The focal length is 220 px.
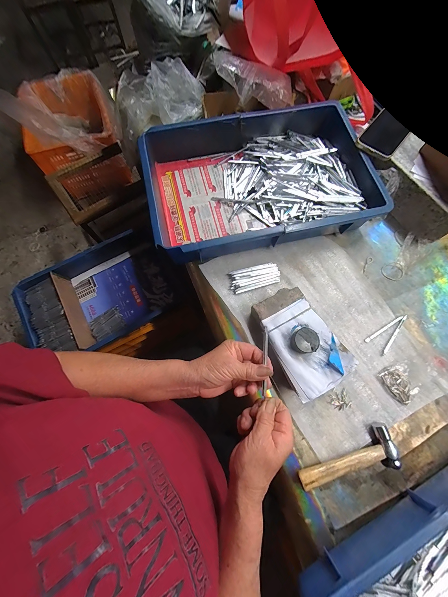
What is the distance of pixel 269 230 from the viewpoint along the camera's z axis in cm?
38.4

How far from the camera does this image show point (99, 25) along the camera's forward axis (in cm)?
118.3

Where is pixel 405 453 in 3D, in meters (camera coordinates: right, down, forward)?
(0.283, 0.241, 0.349)

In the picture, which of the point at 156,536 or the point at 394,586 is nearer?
the point at 156,536

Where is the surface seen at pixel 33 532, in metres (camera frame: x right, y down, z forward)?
(-0.118, 0.145, 0.139)

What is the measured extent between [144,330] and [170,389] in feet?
1.36

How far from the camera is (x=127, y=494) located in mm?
192

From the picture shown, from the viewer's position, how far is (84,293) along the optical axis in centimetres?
69.5

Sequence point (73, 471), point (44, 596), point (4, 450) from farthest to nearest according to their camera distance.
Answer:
point (73, 471) → point (4, 450) → point (44, 596)

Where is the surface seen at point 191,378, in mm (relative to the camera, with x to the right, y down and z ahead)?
(-42, 104, 291)

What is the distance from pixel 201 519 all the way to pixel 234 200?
501 mm

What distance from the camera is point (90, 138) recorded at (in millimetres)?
834

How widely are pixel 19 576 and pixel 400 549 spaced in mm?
368

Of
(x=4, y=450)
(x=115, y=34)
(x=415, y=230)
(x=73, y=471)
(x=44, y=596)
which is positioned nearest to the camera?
(x=44, y=596)

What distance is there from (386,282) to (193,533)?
0.48 metres

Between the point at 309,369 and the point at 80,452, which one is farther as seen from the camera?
the point at 309,369

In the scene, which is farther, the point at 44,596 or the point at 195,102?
the point at 195,102

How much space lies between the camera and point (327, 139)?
493 mm

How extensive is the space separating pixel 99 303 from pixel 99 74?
56.30 inches

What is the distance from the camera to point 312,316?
0.37 m

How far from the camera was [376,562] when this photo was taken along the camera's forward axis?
25.8cm

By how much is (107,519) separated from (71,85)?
1.41 m

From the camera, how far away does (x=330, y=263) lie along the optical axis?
1.422 ft
